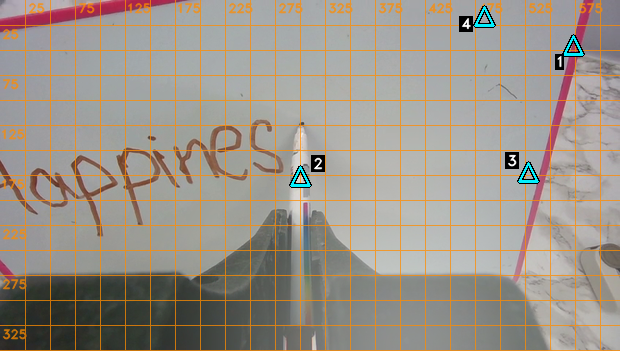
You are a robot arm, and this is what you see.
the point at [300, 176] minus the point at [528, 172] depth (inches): -3.3
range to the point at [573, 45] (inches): 7.8
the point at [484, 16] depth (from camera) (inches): 7.3
